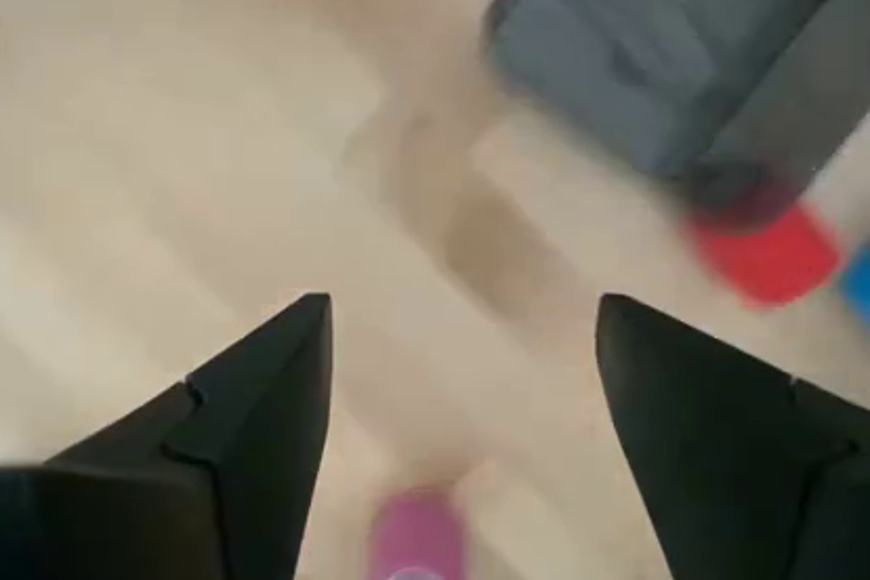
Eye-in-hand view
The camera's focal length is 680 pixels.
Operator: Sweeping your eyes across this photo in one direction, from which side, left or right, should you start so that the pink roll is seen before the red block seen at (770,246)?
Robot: Left
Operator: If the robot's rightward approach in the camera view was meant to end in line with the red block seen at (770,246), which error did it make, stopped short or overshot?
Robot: Stopped short
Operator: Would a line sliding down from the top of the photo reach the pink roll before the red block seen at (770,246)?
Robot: No
